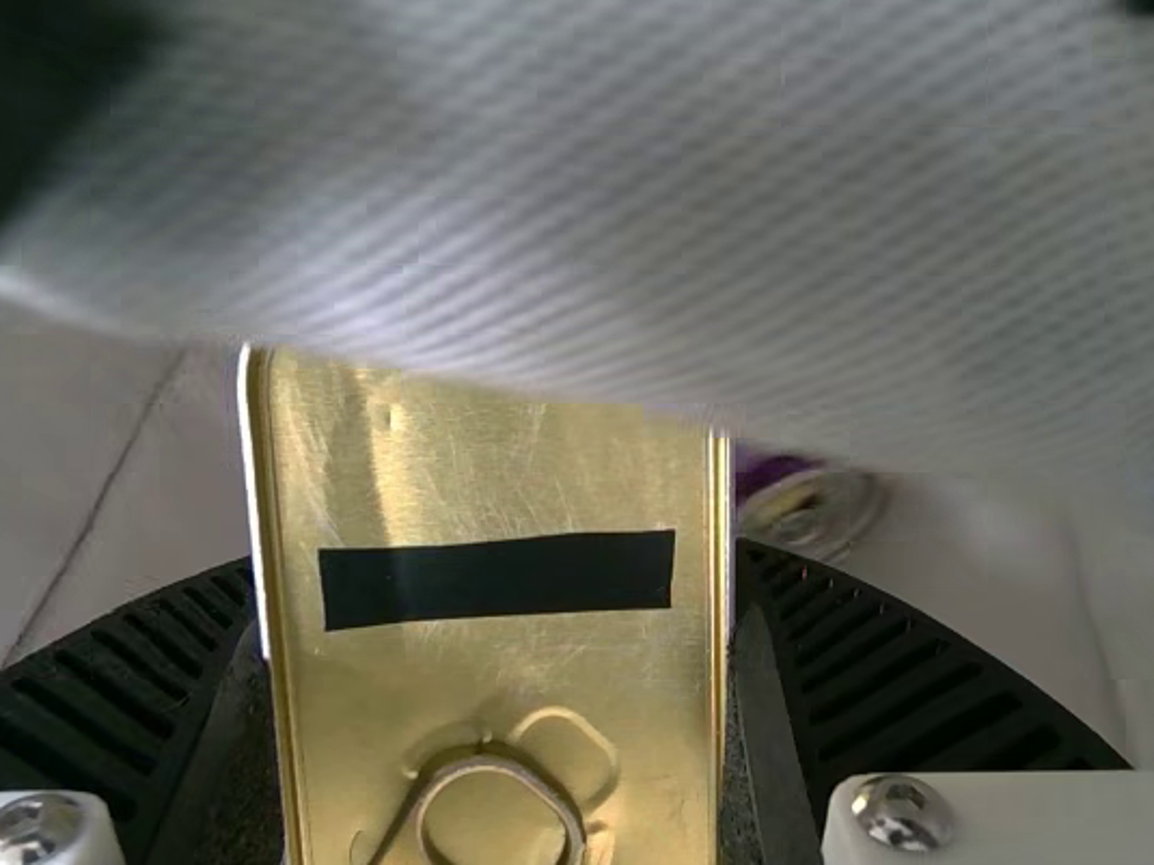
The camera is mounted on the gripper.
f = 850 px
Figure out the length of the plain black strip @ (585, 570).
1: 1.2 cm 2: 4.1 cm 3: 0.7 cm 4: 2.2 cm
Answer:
2
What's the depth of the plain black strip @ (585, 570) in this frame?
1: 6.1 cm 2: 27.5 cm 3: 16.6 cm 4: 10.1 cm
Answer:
4
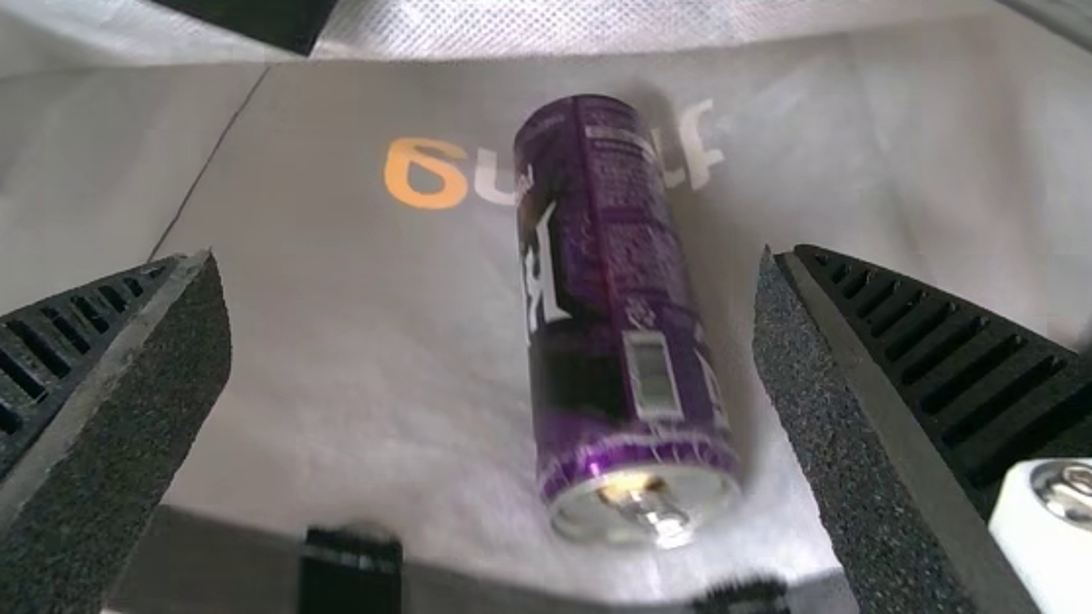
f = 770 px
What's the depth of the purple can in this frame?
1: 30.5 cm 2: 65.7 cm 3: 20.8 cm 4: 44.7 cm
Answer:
3
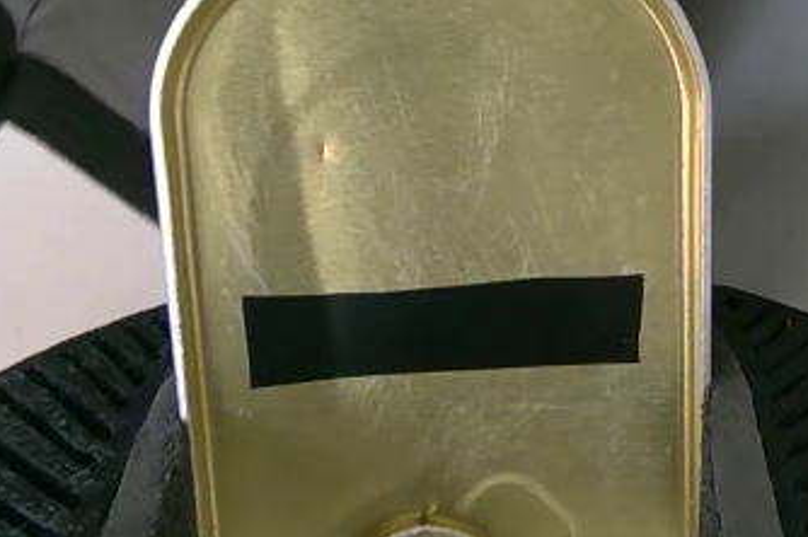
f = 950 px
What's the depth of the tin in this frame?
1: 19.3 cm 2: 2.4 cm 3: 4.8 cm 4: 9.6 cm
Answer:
4
